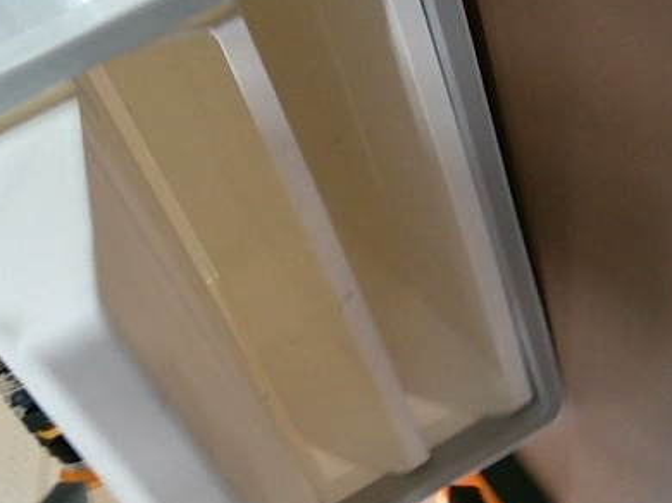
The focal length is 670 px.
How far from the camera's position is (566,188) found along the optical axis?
272 millimetres

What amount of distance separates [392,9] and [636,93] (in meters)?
0.105

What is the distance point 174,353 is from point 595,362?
23.9cm

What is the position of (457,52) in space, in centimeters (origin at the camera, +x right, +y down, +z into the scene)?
(4.8, -8.0, 27.3)

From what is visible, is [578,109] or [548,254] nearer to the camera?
[578,109]

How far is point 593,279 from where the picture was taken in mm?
284

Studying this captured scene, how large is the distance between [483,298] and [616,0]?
0.564 ft

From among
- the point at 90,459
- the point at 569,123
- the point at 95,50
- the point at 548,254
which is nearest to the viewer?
the point at 90,459

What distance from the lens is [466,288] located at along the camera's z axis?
36.6 centimetres

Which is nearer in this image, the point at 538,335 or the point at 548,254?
the point at 548,254

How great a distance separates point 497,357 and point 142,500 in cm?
27.3

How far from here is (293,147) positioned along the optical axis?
271mm

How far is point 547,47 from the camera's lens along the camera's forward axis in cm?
24.1

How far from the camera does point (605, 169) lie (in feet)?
0.795

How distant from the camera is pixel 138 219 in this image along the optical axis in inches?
7.70

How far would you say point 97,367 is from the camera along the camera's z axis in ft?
0.344

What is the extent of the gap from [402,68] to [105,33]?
5.25 inches

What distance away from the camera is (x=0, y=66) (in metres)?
0.224

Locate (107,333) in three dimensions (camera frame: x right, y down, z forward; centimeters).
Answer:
(-3.6, 1.3, 10.4)

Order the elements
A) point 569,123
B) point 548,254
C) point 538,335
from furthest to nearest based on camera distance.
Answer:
point 538,335 > point 548,254 > point 569,123

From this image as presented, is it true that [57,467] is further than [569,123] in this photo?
Yes

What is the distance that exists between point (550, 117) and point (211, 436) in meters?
0.189

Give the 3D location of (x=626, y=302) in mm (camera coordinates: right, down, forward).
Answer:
(115, 20, 268)
